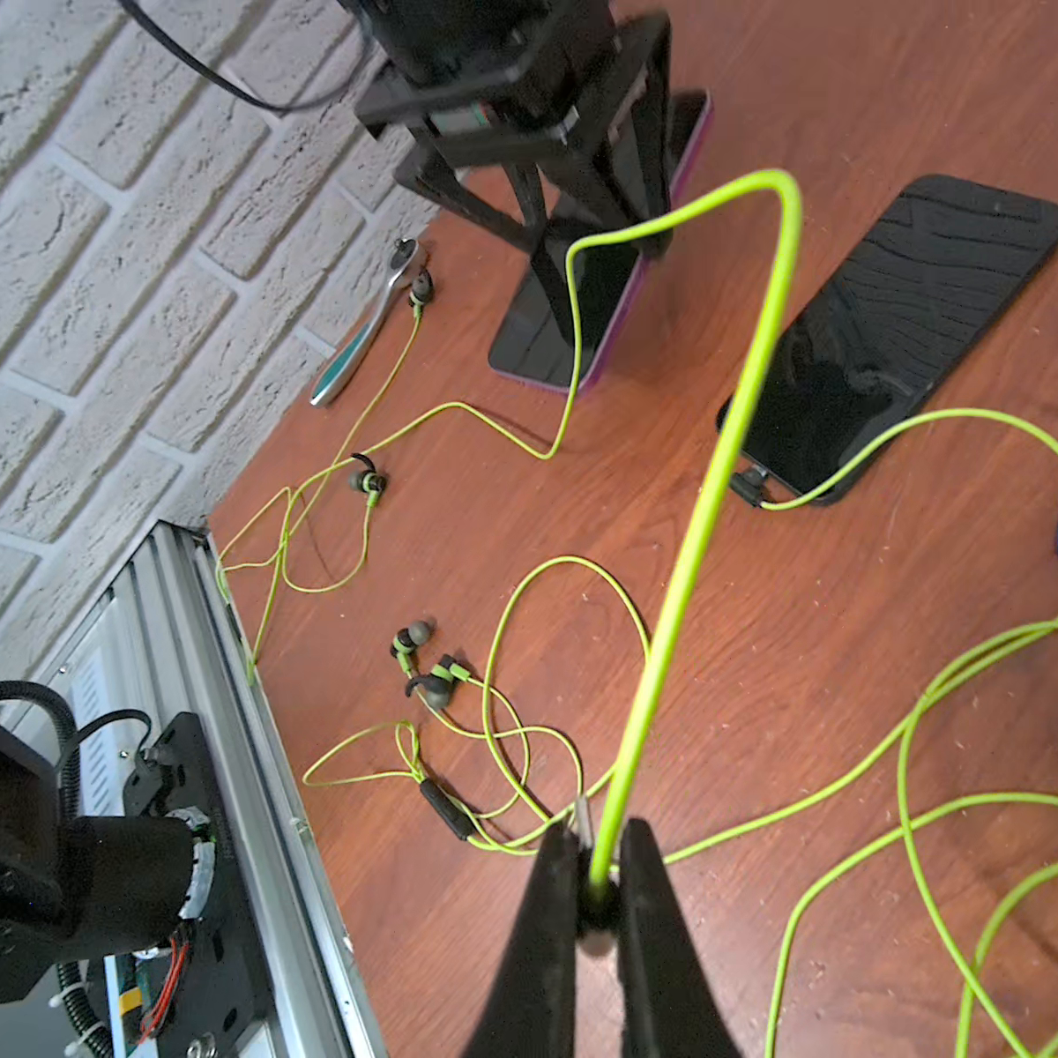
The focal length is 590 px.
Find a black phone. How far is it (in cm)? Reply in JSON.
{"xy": [962, 240], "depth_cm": 24.8}
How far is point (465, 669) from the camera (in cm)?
29.7
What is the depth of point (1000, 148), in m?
0.259
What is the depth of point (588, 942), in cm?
7.3
